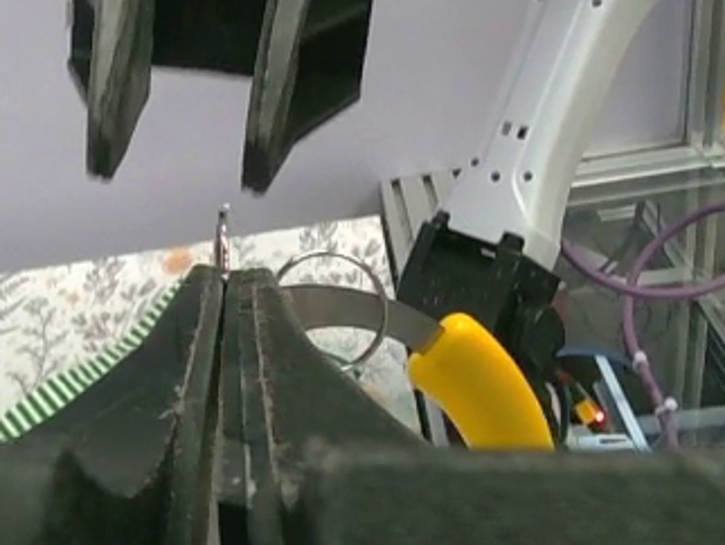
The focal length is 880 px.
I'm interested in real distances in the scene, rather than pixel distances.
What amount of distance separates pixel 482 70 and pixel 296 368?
749mm

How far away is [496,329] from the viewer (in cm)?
49.5

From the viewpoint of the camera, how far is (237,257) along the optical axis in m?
0.788

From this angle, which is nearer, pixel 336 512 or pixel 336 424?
pixel 336 512

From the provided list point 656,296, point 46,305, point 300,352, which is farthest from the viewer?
point 46,305

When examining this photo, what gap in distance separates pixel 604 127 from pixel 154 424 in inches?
32.07

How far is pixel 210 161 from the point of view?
83.4cm

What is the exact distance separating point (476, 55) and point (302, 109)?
0.627 meters

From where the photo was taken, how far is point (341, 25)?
0.213 m

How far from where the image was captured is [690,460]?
0.119ft

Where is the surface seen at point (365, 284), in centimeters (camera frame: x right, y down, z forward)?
(0.1, 0.9, 74.2)

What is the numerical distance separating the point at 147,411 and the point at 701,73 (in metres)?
0.811

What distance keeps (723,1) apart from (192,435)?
2.600ft

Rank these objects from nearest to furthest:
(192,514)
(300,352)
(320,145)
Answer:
(192,514), (300,352), (320,145)

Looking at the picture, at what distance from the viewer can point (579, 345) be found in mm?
659

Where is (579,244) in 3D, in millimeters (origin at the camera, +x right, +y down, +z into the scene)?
(181, -26, 771)

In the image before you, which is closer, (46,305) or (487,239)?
(487,239)

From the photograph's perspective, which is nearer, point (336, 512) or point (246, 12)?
point (336, 512)

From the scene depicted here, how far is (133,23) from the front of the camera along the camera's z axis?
0.560ft

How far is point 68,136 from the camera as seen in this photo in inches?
31.59

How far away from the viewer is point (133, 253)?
0.882 meters

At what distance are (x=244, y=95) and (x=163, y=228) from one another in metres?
0.168

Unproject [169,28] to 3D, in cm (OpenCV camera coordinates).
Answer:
(-5.1, -6.4, 22.3)
